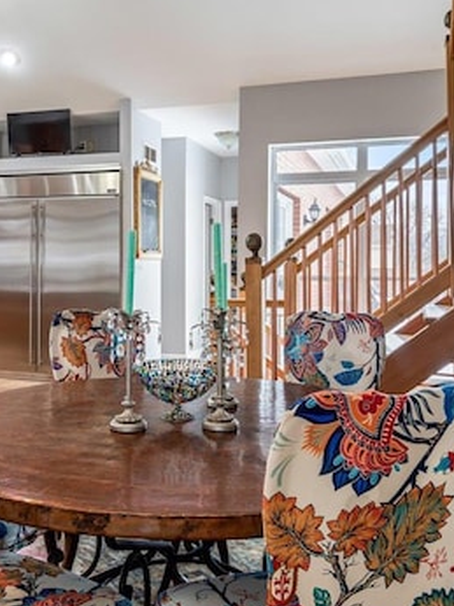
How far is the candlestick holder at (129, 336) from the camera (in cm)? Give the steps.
Opposite edges: (126, 311), (128, 435)
Physical size: about 34.1 cm
Size in pixels = sqrt((128 - 126)^2 + (435 - 311)^2) = 124 px
Focal length: about 660 px
Depth = focal length * physical size / size in pixels = 660 * 34.1 / 124 = 181.5 cm
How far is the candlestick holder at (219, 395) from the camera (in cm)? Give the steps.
Opposite edges: (220, 308), (220, 434)
Physical size: about 34.1 cm
Size in pixels = 434 - 308 = 126 px
Depth = focal length * physical size / size in pixels = 660 * 34.1 / 126 = 178.6 cm
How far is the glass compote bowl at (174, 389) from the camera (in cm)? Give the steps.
Opposite edges: (135, 371), (214, 371)
Physical size: about 20.9 cm
Size in pixels = 214 - 135 = 79 px
Depth = focal length * physical size / size in pixels = 660 * 20.9 / 79 = 174.6 cm
